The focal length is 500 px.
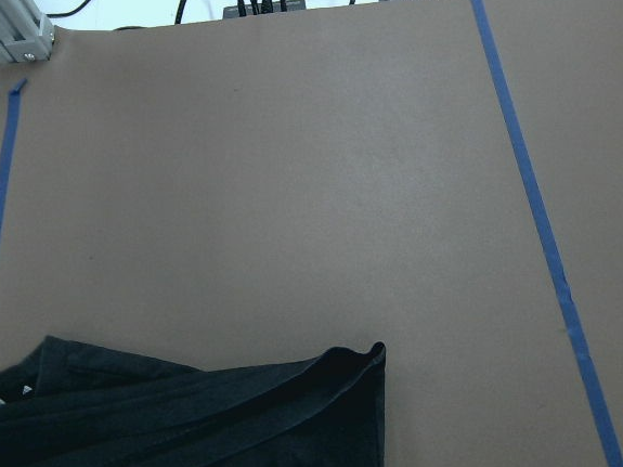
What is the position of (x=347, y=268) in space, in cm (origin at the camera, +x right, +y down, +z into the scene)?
(2.5, 2.4, 35.2)

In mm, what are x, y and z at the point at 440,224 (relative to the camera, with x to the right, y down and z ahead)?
(93, -6, 362)

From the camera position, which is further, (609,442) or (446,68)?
(446,68)

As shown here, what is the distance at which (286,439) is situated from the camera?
308 mm

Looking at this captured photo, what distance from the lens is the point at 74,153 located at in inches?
15.61

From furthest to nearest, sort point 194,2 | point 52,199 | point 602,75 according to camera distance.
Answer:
point 194,2
point 602,75
point 52,199

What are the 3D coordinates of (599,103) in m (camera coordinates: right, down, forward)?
(0.230, -0.104, 0.398)

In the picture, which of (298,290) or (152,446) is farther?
(298,290)

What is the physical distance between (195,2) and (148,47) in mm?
203

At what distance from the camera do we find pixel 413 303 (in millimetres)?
340

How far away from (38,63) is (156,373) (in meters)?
0.292

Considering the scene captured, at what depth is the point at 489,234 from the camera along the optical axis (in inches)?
14.07

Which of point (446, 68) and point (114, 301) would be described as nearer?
point (114, 301)

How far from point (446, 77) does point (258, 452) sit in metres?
0.318

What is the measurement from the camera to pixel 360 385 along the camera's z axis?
0.318m

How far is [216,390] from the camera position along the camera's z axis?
0.316 metres

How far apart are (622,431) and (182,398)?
0.889 feet

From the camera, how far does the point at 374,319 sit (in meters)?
0.337

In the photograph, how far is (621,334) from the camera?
326 millimetres

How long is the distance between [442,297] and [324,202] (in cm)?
10.9

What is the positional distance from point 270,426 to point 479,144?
0.256 metres

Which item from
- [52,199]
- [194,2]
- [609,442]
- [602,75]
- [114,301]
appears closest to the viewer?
[609,442]

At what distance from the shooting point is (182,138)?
1.307 ft
